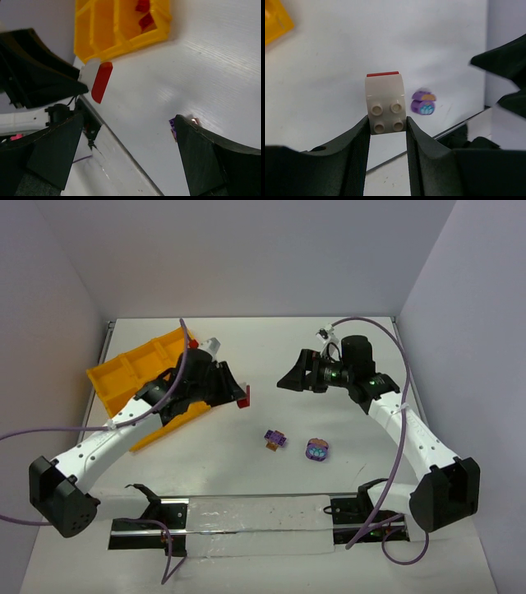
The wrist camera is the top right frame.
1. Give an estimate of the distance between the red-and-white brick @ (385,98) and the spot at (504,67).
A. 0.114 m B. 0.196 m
B. 0.196 m
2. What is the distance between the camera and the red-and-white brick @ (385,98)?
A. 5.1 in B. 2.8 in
A. 5.1 in
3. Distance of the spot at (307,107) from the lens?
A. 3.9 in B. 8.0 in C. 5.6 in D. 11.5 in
D. 11.5 in
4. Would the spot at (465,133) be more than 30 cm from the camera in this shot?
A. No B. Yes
B. Yes
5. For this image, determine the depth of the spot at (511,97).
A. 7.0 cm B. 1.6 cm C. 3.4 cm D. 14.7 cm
D. 14.7 cm
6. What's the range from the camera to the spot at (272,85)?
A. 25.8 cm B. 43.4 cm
A. 25.8 cm
